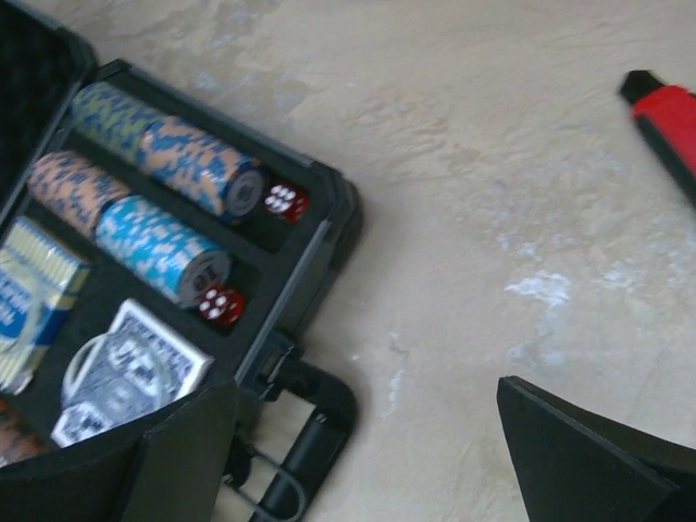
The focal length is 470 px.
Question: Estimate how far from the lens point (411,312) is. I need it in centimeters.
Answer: About 28 cm.

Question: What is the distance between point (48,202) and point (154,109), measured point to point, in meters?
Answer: About 0.09 m.

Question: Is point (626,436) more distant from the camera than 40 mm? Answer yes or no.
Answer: Yes.

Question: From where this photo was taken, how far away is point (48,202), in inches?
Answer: About 12 in.

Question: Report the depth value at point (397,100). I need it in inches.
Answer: About 12 in.

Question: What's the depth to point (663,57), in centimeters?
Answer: About 25 cm.

